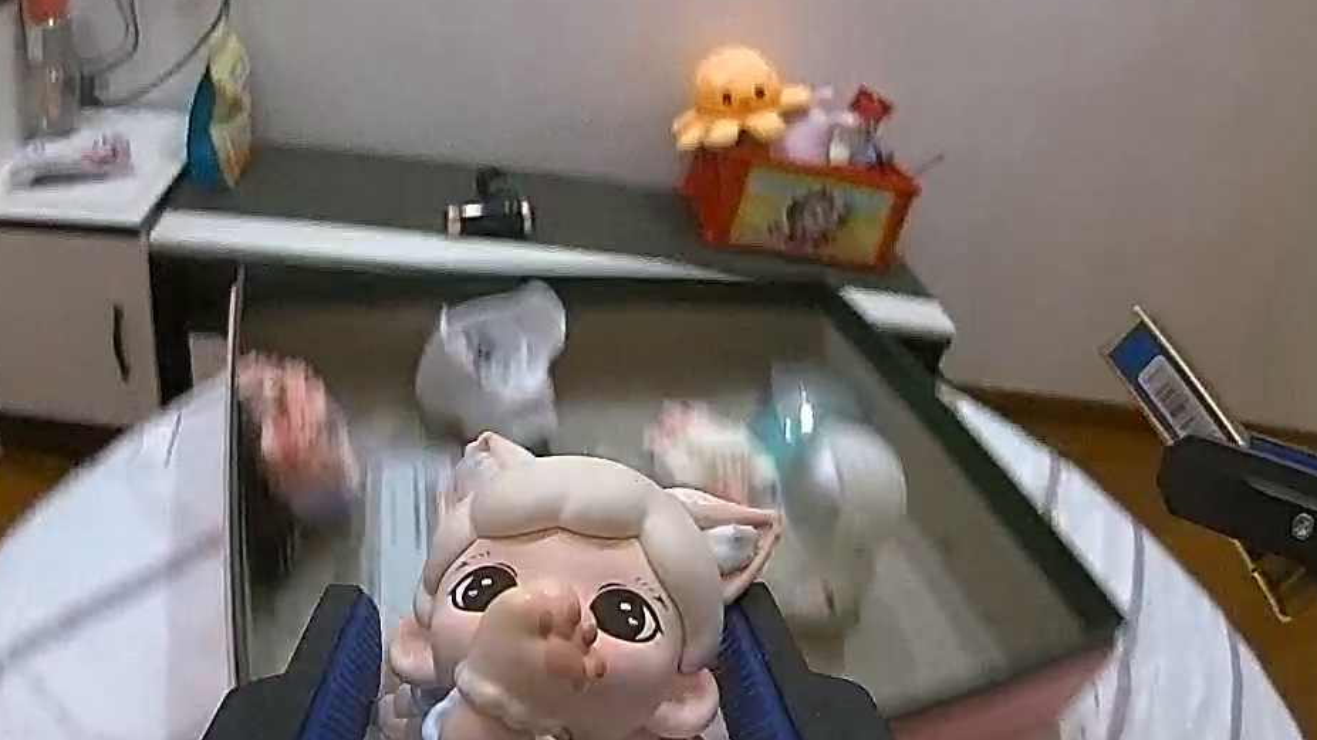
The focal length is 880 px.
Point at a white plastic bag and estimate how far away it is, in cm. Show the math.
Position in the image: (496, 364)
Endpoints: (421, 355), (553, 367)
Apparent span = √((553 - 421)² + (367 - 355)²) = 133 px
True span ≈ 5.2 cm
Depth = focal length · true span / apparent span = 880 · 5.2 / 133 = 34.4 cm
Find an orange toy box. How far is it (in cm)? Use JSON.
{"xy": [801, 208], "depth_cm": 126.7}
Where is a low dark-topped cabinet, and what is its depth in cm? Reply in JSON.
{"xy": [347, 200], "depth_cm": 122.8}
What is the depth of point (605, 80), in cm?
135.4
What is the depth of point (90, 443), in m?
1.240
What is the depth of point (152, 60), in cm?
125.3
